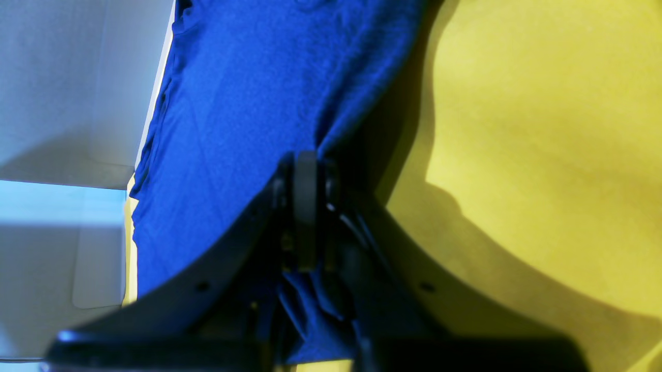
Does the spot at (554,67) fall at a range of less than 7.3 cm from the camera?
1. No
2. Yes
1
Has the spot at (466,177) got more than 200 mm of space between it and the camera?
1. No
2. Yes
1
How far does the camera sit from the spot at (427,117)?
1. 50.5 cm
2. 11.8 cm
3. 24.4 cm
2
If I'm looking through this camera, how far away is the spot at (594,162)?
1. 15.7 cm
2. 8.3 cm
2
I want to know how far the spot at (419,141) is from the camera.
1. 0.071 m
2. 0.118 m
2
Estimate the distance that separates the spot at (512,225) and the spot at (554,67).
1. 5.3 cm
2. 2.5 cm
1
